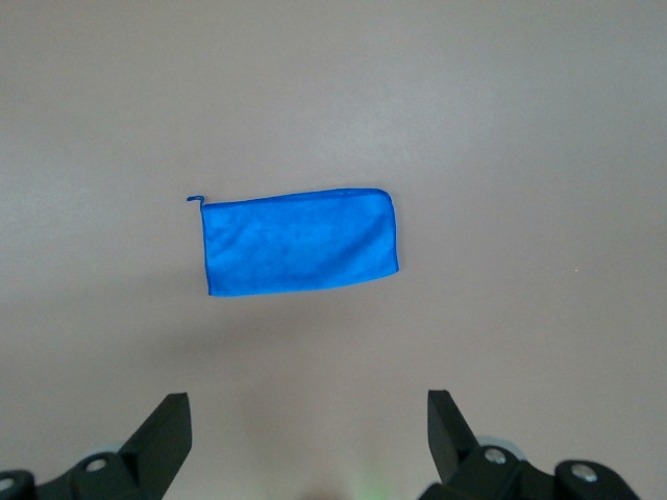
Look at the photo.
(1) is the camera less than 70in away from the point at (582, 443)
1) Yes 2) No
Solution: 1)
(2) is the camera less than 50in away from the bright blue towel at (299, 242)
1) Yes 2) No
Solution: 1)
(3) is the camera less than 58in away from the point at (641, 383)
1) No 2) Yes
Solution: 2)
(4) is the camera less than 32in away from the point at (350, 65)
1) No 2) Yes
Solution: 2)
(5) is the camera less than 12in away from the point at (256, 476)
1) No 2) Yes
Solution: 1)
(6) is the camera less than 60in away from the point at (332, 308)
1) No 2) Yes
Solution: 2)
